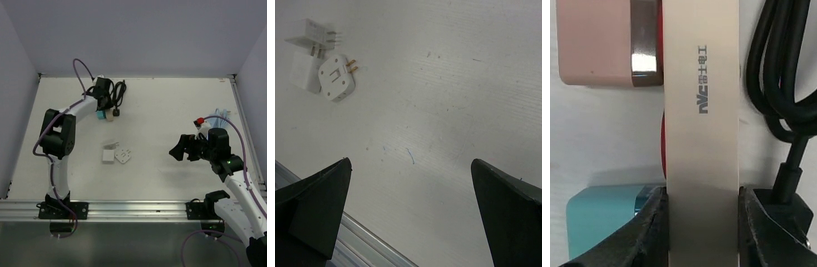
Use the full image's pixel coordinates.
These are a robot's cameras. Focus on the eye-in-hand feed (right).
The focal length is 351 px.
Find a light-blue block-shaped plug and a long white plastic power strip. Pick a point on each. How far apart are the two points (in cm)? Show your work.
Light-blue block-shaped plug: pixel (606, 217), depth ≈ 15.4 cm
Long white plastic power strip: pixel (701, 51), depth ≈ 12.6 cm
Gap across the image ≈ 8.0 cm
Depth gap = 15.4 - 12.6 = 2.8 cm
Total distance = √(gap across the image² + depth gap²) = √(8.0² + 2.8²) = 8.5 cm
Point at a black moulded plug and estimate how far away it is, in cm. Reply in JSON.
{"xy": [789, 196], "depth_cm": 17.6}
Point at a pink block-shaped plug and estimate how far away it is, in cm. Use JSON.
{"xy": [601, 38], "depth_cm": 14.7}
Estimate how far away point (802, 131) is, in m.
0.171
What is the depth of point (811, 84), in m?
0.190
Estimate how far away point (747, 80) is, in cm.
18.0
